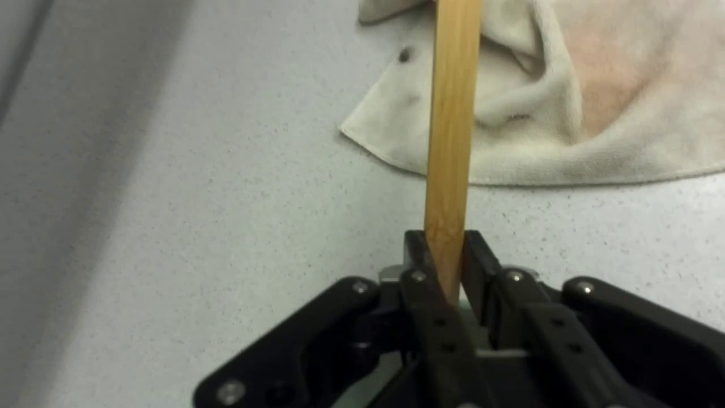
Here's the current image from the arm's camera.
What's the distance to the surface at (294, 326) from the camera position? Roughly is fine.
Somewhere near 10 centimeters.
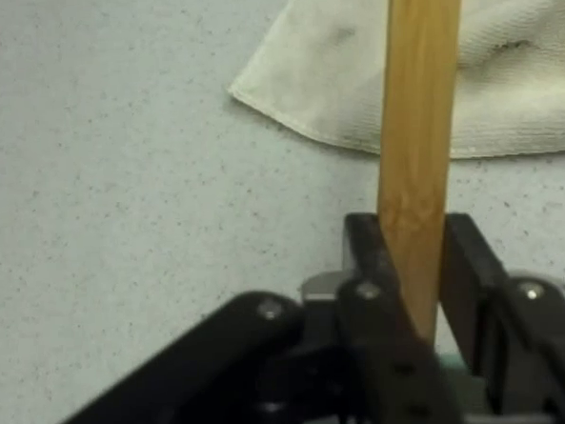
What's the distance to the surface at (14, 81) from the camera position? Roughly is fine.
Somewhere near 43 centimeters.
